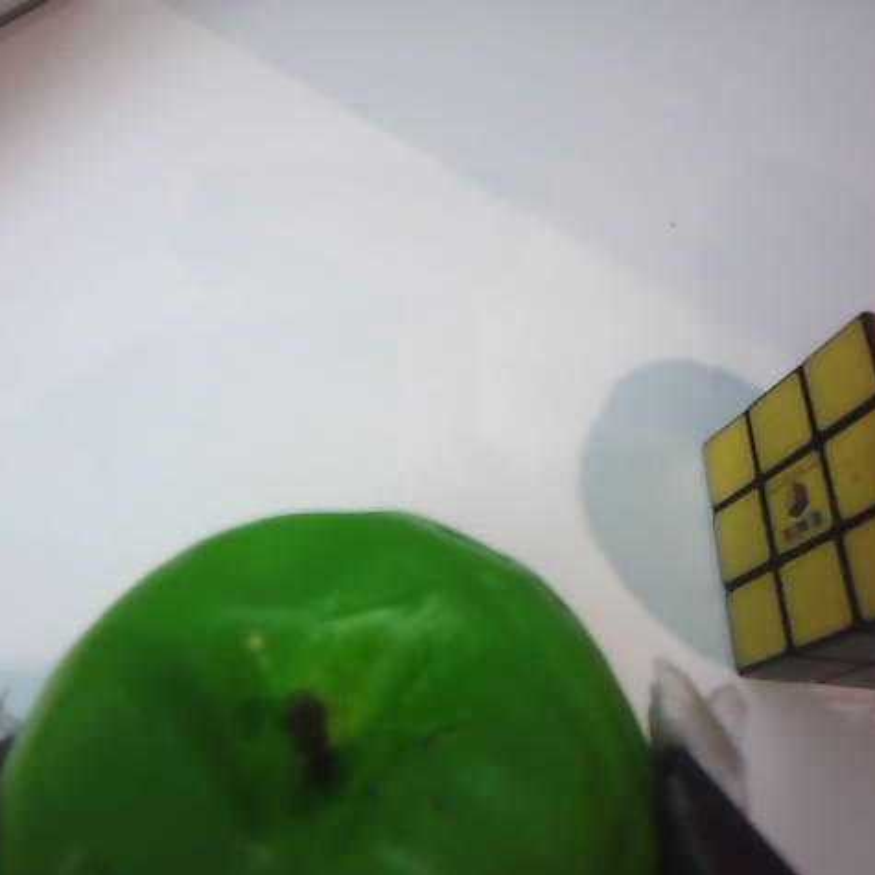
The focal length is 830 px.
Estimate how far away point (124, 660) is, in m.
0.10
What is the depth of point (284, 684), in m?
0.09
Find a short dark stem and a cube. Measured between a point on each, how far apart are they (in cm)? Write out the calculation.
Short dark stem: at (306, 719), depth ≈ 8.9 cm
Cube: at (853, 581), depth ≈ 14.6 cm
Offset across the image ≈ 8.8 cm
Depth offset = 14.6 - 8.9 = 5.7 cm
Total distance = √(offset across the image² + depth offset²) = √(8.8² + 5.7²) = 10.5 cm
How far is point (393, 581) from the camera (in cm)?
10.2
